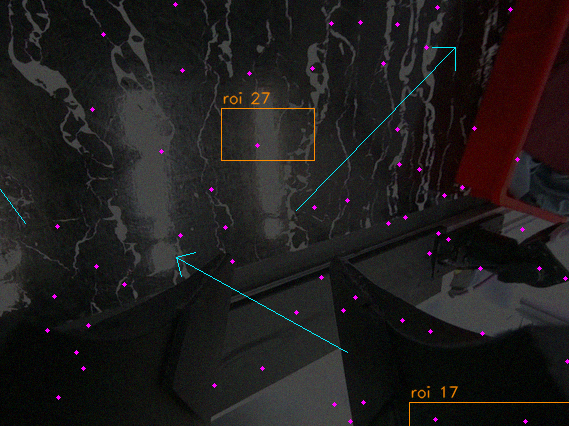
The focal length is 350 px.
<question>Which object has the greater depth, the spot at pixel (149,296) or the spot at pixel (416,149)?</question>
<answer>spot at pixel (416,149)</answer>
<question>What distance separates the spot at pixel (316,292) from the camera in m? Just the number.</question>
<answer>0.407</answer>
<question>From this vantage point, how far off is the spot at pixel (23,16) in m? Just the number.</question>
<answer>0.201</answer>
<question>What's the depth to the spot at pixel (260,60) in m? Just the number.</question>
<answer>0.290</answer>
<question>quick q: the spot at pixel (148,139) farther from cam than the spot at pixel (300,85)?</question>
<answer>no</answer>
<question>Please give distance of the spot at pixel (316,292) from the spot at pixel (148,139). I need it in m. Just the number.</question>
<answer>0.251</answer>
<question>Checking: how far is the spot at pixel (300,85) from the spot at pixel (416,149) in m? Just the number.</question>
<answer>0.199</answer>
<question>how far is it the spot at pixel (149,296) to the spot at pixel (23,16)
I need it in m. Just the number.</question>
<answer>0.212</answer>
